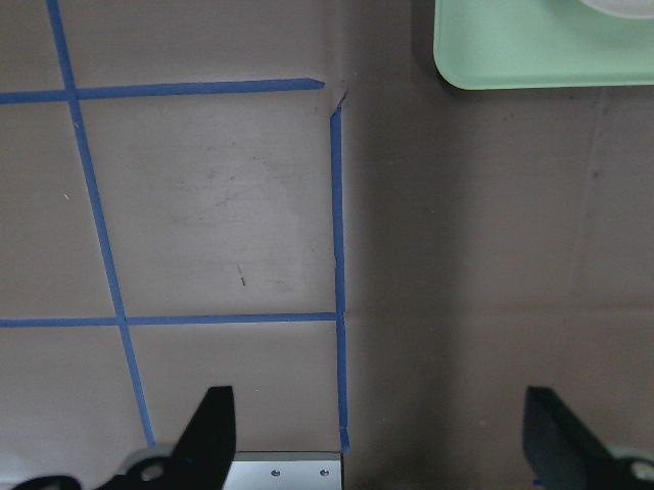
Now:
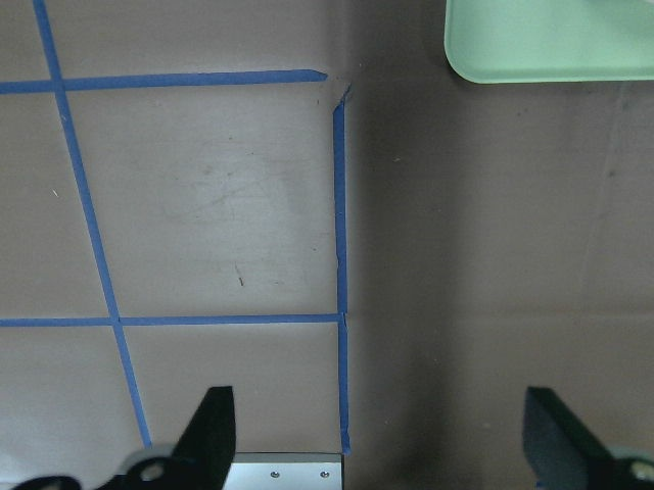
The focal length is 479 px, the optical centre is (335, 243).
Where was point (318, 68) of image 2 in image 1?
[315, 77]
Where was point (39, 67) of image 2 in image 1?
[54, 78]
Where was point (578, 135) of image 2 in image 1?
[563, 138]
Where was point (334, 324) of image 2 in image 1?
[333, 322]
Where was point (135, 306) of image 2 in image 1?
[141, 306]
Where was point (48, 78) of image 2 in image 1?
[62, 87]
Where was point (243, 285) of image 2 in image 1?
[245, 285]
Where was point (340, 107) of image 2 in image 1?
[337, 114]
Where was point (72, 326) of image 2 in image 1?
[80, 326]
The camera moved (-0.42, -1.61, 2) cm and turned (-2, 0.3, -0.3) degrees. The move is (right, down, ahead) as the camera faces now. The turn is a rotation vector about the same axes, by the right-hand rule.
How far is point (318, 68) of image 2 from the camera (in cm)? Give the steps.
In image 1: (315, 77)
Lens distortion: small
Without the rotation = (315, 77) rotated by (2, -0.3, 0.3) degrees = (313, 58)
Parallax in y = 58 - 68 = -10 px
Pixels from centre = 58 - 243 = -185 px
Depth = (focal length * move down - pixels from centre * move ahead) / parallax = (479 * (-1.61) - (-185) * 2) / (-10) = (-771.19 - (-370)) / (-10) = -401.19 / (-10) = 40.1 cm
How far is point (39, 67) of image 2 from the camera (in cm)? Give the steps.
In image 1: (54, 78)
Lens distortion: small
Without the rotation = (54, 78) rotated by (2, -0.3, 0.3) degrees = (48, 57)
Parallax in y = 57 - 67 = -10 px
Pixels from centre = 57 - 243 = -186 px
Depth = (focal length * move down - pixels from centre * move ahead) / parallax = (479 * (-1.61) - (-186) * 2) / (-10) = (-771.19 - (-372)) / (-10) = -399.19 / (-10) = 39.9 cm
